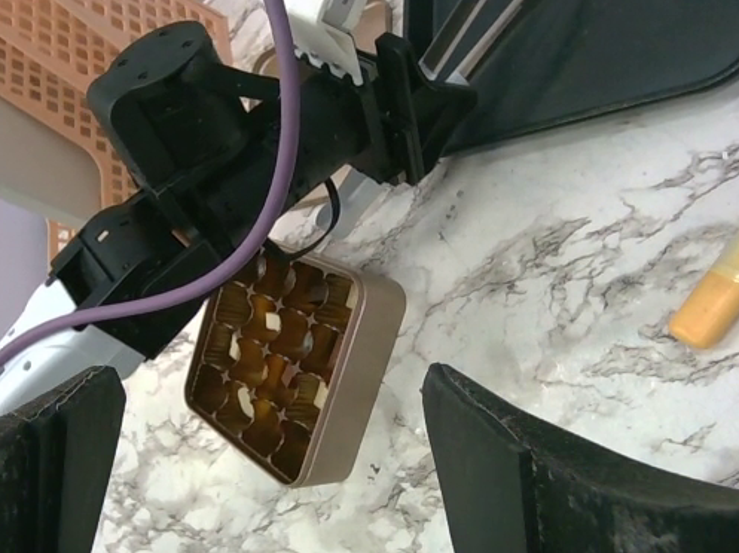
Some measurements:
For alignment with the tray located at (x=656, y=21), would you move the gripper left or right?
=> right
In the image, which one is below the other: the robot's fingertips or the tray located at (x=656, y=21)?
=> the robot's fingertips
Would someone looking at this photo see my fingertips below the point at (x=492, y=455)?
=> no
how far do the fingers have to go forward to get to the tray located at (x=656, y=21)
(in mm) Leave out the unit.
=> 290
